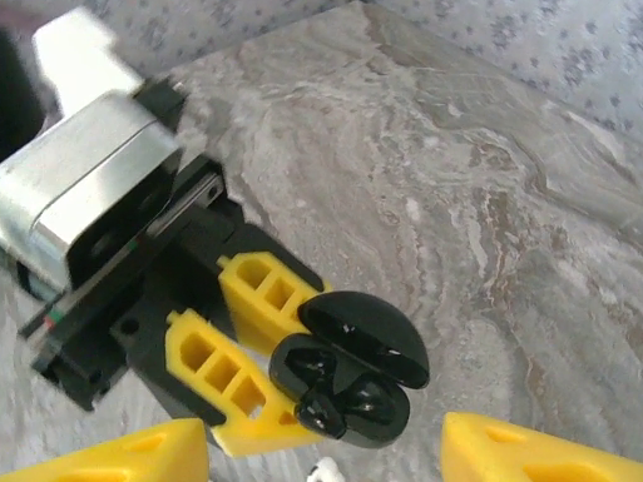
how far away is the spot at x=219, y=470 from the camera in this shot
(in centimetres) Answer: Maybe 33.7 centimetres.
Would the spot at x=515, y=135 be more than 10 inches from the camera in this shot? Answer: yes
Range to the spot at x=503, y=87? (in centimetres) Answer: Its depth is about 62.4 centimetres.
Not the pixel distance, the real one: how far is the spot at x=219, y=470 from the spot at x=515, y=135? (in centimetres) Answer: About 46.0 centimetres, straight-line.
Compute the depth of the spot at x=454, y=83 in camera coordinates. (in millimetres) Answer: 637 millimetres.
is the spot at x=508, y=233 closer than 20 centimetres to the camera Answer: no
